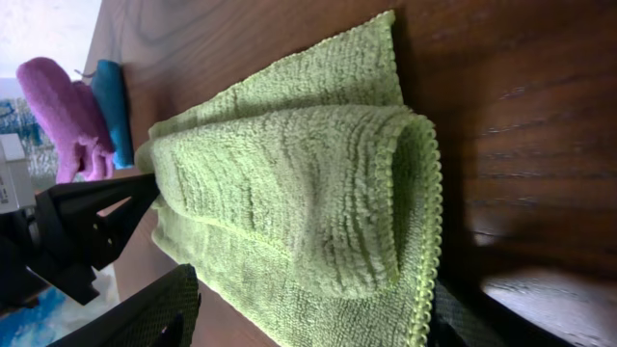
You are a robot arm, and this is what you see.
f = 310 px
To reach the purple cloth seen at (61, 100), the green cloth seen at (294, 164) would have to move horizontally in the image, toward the left.
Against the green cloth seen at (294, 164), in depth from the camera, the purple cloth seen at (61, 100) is farther.
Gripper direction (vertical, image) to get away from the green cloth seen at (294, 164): down.
